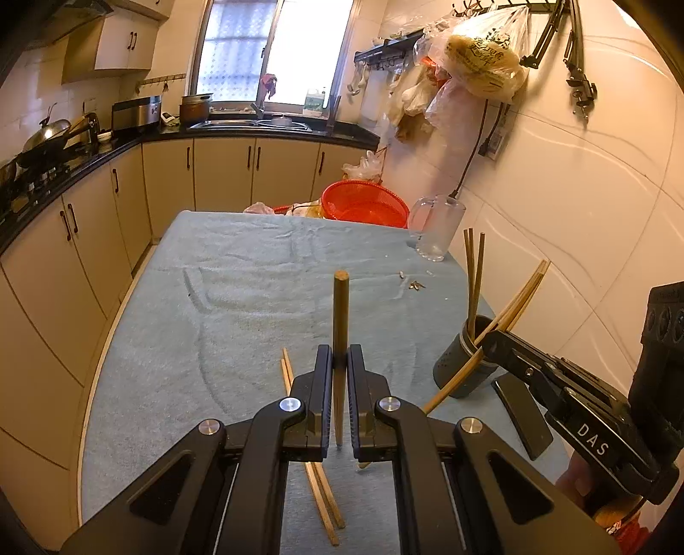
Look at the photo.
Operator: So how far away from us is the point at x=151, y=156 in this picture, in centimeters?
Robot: around 111.3cm
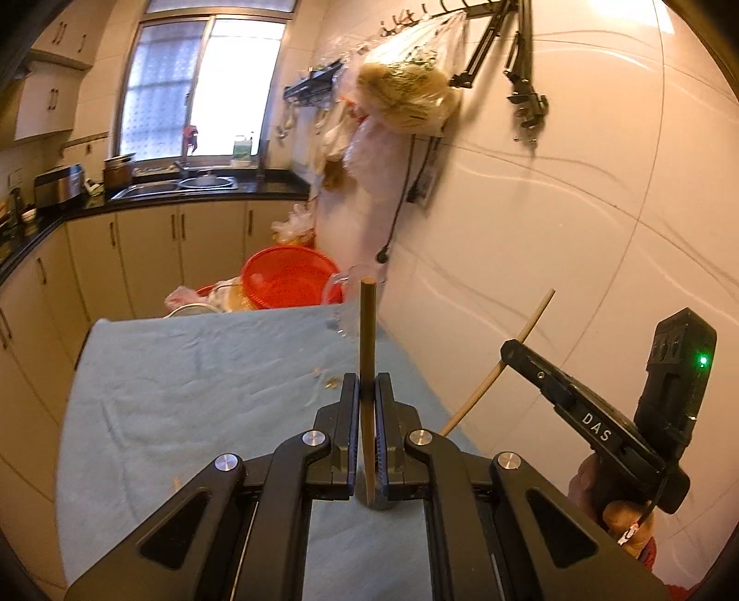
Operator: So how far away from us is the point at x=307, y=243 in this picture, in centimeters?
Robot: around 135.0cm
